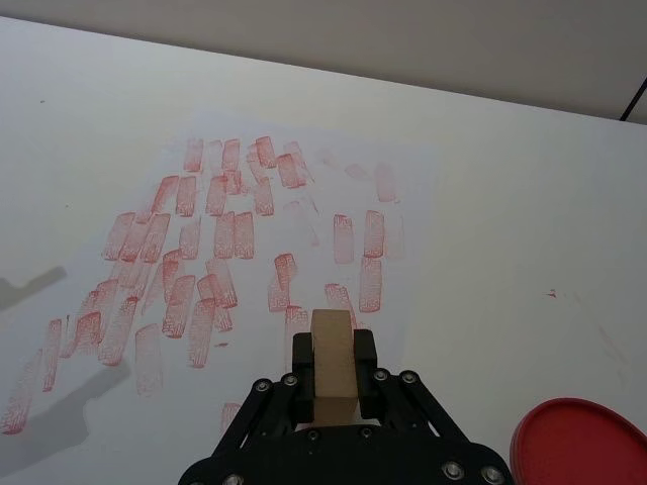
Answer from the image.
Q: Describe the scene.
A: A black robotic gripper holds a light brown block over a white surface. A sheet of paper in front of it is covered in many faint red rectangular marks. A round red object sits at the lower right, and a grey wall is behind.
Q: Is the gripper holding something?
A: Yes, it is holding a light brown block.
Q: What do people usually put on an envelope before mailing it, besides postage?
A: The recipient's address.
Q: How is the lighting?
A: Dim, with soft shadows on the left.
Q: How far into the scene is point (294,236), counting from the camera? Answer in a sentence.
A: I'd say 10.6in.
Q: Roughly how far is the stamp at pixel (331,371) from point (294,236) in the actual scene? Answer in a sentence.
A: The distance is about 4.9in.
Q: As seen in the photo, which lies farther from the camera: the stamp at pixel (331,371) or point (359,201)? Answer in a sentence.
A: Point (359,201) is more distant.
